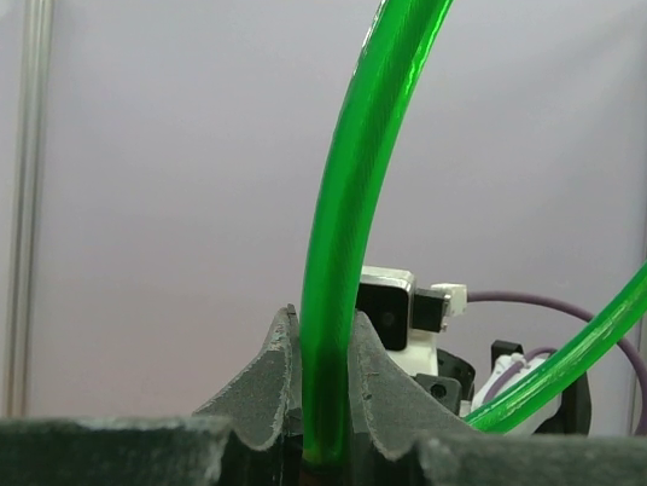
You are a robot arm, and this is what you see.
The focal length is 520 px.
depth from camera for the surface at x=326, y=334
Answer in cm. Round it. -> The depth is 11 centimeters.
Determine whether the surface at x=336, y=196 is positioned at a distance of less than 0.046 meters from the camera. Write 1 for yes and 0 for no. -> 0
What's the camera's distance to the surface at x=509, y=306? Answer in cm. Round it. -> The camera is 78 centimeters from the surface at x=509, y=306.
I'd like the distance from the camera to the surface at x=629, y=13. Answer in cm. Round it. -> Roughly 75 centimeters.
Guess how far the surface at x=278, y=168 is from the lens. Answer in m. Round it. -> Roughly 0.84 meters from the viewpoint.
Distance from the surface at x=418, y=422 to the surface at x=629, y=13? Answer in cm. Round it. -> Roughly 87 centimeters.
